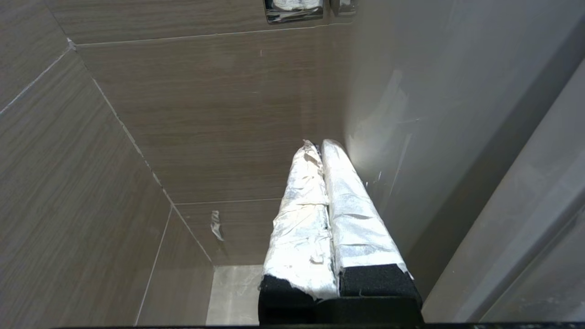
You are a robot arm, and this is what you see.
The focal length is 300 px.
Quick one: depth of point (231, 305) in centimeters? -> about 69.6 cm
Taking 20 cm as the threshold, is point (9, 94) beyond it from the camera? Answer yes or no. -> yes
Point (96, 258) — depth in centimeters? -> about 40.3 cm
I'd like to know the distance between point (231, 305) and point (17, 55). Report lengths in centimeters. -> about 60.7 cm
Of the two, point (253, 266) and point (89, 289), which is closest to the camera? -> point (89, 289)
